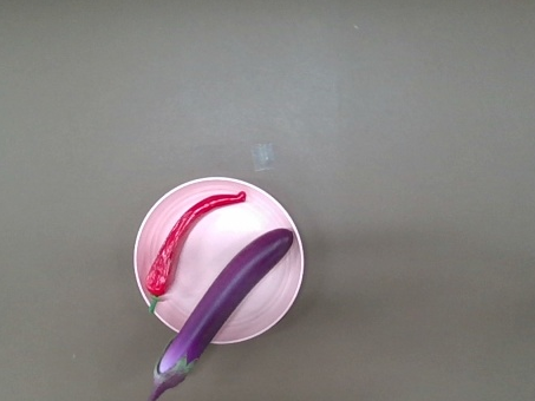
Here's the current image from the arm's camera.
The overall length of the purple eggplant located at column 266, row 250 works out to 0.23 m.
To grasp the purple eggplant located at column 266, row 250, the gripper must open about 0.04 m.
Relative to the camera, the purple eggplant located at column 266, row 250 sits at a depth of 0.51 m.
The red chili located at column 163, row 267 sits 0.53 m from the camera.
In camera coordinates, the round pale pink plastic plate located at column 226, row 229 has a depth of 0.54 m.
